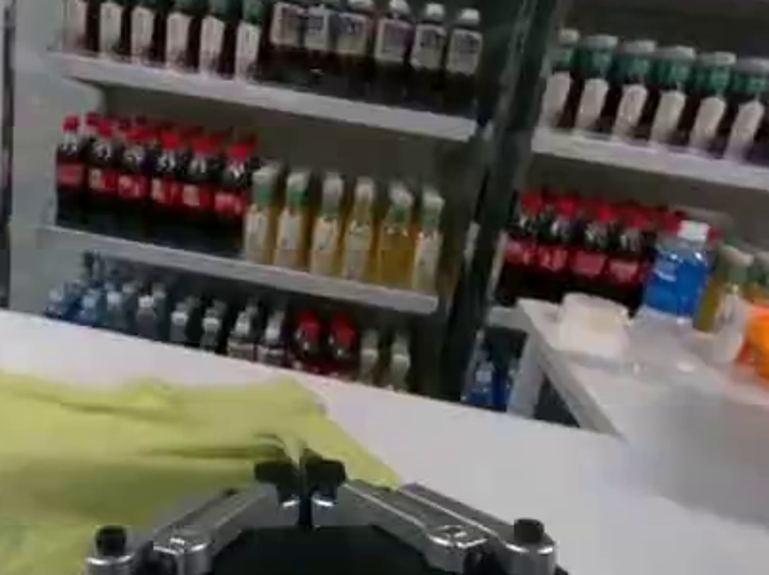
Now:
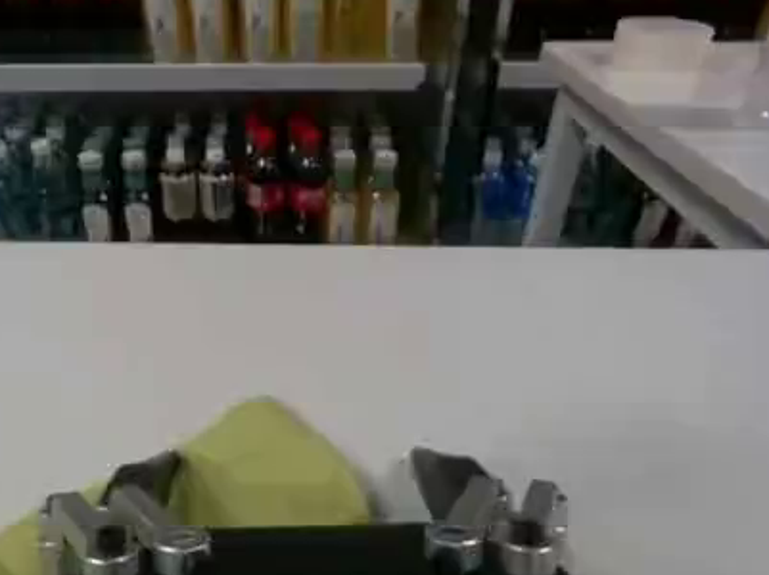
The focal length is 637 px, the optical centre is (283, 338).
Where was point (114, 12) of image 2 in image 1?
[223, 225]
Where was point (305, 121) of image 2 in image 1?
[344, 322]
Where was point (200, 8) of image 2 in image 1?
[283, 233]
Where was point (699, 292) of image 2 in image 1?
[527, 437]
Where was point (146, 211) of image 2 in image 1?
hidden
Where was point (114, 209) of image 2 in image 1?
hidden
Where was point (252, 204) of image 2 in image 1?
hidden
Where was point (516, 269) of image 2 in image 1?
[430, 407]
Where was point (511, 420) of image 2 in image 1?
[397, 459]
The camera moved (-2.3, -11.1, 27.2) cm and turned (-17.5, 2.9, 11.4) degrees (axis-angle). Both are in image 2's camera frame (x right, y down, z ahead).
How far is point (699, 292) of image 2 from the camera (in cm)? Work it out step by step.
Same point in image 1: (527, 437)
Lens distortion: small
With the camera's turn undone = (527, 437) rotated by (17.5, -2.9, -11.4) degrees = (488, 195)
Shift in x = 488 - 699 = -211 px
Pixels from centre = 488 - 283 = 205 px
Depth = (focal length · move right - pixels from centre · move ahead) / shift = (637 · (-2.3) - 205 · 27.2) / (-211) = (-1465.1 - 5576) / (-211) = -7041.1 / (-211) = 33.4 cm
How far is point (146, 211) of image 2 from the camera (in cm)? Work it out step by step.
Same point in image 1: hidden, so can't triangulate
Estimated depth ≈ 111.5 cm
